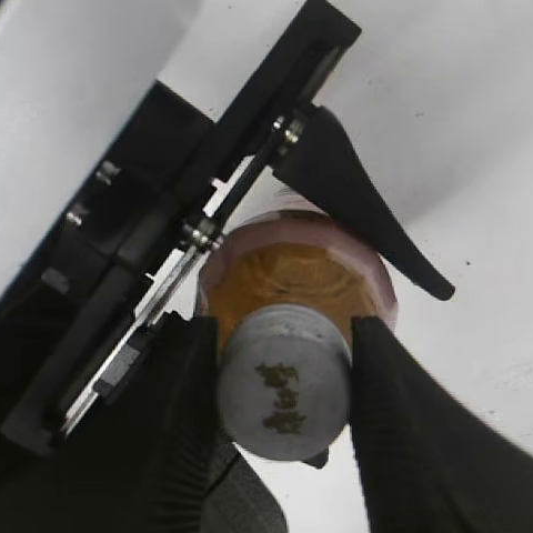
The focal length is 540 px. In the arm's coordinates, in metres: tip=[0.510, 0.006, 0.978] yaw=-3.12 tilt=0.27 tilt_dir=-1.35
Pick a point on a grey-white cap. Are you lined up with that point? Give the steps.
Grey-white cap: at (284, 381)
Spot straight below the gripper: (287, 360)
Offset right in the picture ≈ 0.000 m
Offset up in the picture ≈ 0.002 m
Picture right, in the arm's axes = (cos(yaw), sin(yaw)) = (cos(-3.12), sin(-3.12)) = (-1.000, -0.022)
Picture up, in the arm's axes = (-sin(yaw), cos(yaw)) = (0.022, -1.000)
Move = offset right · picture right + offset up · picture up = 0.000 · (-1.000, -0.022) + 0.002 · (0.022, -1.000) = (0.000, -0.002) m
Target = tip + move = (0.510, 0.006) + (0.000, -0.002) = (0.510, 0.004) m
Distance to move = √(0.000² + (-0.002)²) = 0.002 m
Lined up (within 0.02 m)? 0.002 < 0.02, so yes
